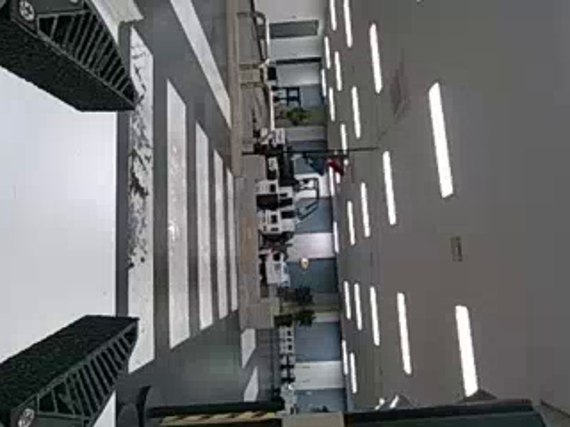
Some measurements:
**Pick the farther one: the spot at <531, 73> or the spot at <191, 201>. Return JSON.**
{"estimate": "spot at <191, 201>"}

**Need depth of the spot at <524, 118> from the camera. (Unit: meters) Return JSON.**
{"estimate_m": 2.76}

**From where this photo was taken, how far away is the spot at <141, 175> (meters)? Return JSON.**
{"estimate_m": 2.62}

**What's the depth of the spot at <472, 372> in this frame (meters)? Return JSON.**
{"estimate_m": 3.80}

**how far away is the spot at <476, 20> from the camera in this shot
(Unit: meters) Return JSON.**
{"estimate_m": 3.36}

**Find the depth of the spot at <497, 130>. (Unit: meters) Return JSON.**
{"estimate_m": 3.11}

